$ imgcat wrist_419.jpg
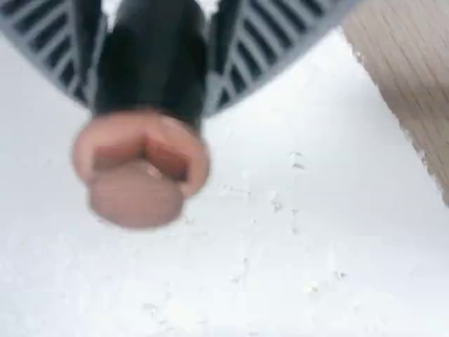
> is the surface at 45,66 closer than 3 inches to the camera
no
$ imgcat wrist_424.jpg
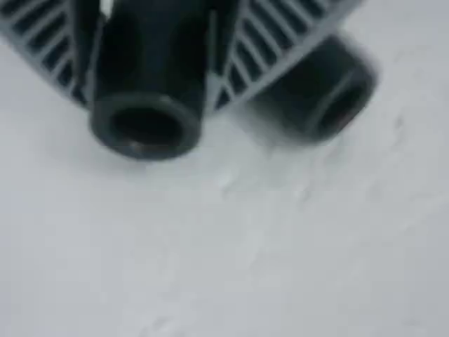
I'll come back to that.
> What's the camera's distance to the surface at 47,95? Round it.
It's roughly 5 inches from the lens.
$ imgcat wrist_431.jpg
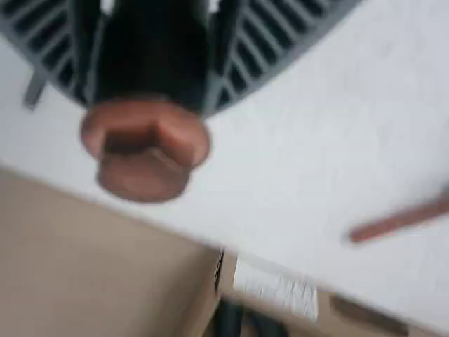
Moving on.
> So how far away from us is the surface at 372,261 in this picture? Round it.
It's 12 inches away.
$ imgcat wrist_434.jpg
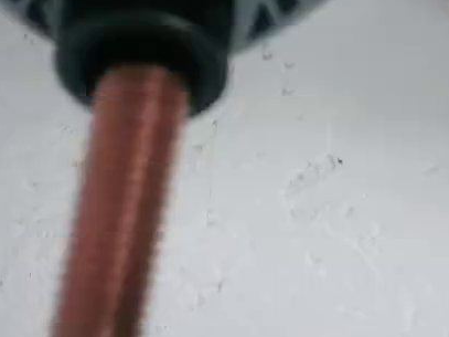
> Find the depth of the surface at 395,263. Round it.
Close to 10 inches.
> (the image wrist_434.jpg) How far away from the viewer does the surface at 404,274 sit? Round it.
About 10 inches.
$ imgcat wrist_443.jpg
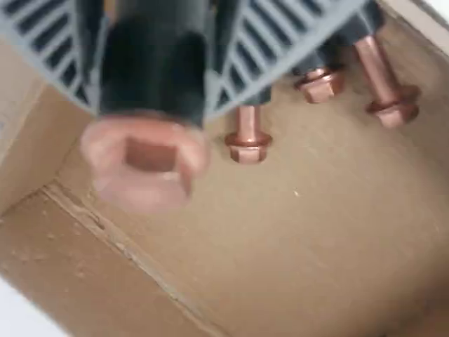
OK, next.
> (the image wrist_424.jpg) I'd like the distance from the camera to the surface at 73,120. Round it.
About 5 inches from the camera.
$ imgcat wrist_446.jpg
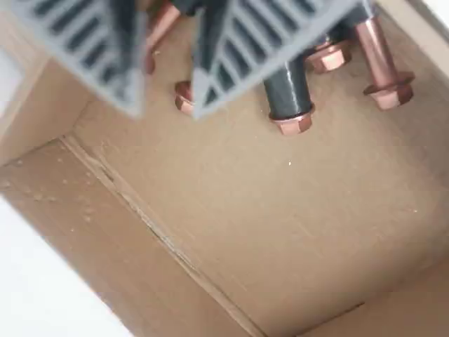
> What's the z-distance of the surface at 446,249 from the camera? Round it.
The surface at 446,249 sits about 7 inches away.
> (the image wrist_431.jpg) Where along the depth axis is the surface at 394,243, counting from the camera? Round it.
12 inches from the camera.
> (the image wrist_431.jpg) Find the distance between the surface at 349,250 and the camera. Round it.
Looks like 12 inches.
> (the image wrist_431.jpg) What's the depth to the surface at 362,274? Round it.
It's 11 inches away.
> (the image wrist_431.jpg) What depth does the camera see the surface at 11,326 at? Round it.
I'd estimate 11 inches.
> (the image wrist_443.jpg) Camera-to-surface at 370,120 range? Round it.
Roughly 7 inches.
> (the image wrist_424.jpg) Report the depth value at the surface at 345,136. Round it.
The surface at 345,136 sits about 5 inches away.
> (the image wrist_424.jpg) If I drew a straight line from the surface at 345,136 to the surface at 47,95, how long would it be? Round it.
About 5 inches apart.
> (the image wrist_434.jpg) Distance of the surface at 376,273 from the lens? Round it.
The surface at 376,273 sits about 10 inches away.
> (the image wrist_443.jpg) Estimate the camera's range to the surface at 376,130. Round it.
Its depth is about 7 inches.
